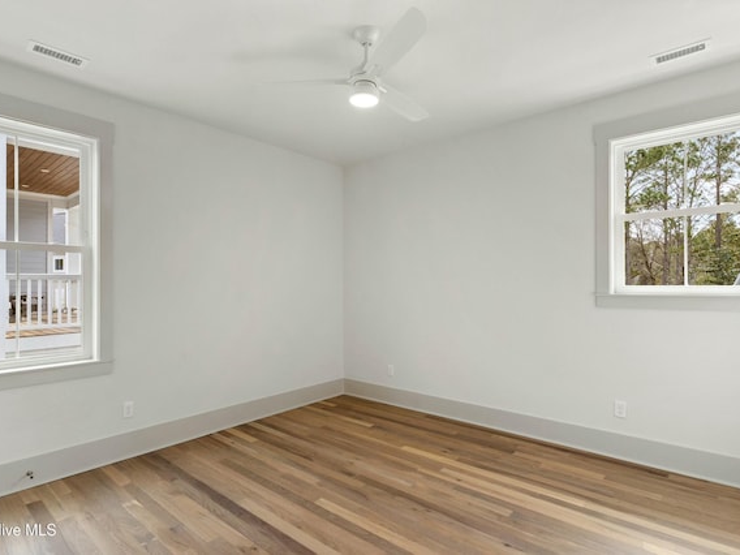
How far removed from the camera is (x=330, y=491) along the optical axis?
2.65 metres

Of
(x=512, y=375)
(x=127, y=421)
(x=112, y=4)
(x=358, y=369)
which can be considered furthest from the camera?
(x=358, y=369)

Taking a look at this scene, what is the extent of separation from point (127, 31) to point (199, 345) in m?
2.39

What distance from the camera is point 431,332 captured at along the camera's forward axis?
4291mm

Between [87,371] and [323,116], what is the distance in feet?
8.84

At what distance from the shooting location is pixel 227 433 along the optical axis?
3.66m

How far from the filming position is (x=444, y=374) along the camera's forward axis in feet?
13.7

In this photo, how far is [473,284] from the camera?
401 centimetres

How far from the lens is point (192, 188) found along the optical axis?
3.59 meters

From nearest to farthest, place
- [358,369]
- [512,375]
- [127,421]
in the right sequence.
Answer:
[127,421]
[512,375]
[358,369]

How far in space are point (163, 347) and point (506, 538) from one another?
280 cm

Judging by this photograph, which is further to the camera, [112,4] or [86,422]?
[86,422]

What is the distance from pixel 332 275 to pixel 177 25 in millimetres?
3101

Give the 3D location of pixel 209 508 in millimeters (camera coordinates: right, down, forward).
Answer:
(-951, 1363, 2431)

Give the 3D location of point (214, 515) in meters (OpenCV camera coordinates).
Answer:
(-0.90, 1.36, 2.37)

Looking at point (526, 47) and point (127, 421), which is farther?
point (127, 421)

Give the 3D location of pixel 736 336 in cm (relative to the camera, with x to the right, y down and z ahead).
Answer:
(239, 39, 281)

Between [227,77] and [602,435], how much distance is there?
382 centimetres

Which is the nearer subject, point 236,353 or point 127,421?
point 127,421

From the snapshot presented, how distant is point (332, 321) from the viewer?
4.96m

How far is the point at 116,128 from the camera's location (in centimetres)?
311

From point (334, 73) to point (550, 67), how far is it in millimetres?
1438

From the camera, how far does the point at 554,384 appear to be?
3521 millimetres
